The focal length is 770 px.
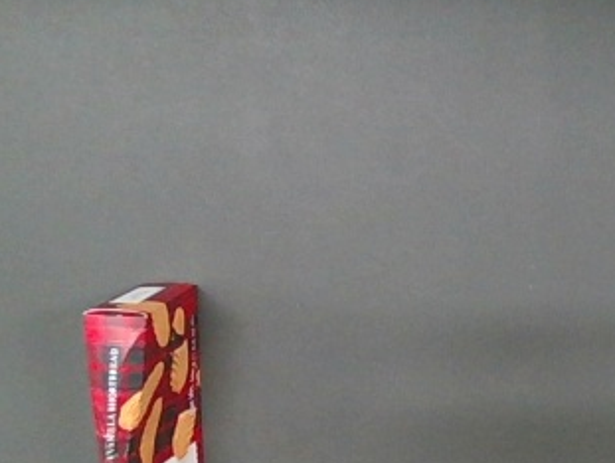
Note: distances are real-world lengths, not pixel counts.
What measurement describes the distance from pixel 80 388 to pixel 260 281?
160 mm

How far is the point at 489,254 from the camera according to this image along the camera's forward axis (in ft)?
1.738

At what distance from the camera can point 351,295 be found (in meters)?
0.545

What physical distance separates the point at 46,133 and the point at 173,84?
0.094m

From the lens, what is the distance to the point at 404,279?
53.9 cm

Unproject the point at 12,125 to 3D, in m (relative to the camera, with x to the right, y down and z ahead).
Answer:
(-0.199, -0.071, 0.564)

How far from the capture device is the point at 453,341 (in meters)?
0.538

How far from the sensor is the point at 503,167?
0.525m

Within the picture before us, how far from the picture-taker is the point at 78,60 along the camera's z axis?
1.821 feet

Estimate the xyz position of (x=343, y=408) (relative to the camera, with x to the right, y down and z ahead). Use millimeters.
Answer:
(26, 129, 552)

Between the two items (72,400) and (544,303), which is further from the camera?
(72,400)

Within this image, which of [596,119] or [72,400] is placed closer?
[596,119]

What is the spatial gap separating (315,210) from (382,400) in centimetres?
14.5

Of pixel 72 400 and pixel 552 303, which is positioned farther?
pixel 72 400

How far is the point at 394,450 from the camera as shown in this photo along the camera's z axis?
1.803 ft

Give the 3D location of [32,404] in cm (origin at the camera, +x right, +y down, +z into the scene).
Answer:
(-19.6, 12.6, 57.6)

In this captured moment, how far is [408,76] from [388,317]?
0.550 feet

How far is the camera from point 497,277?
530mm

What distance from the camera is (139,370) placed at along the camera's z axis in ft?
1.535

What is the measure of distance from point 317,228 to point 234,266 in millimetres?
65

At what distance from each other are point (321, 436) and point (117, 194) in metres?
0.223
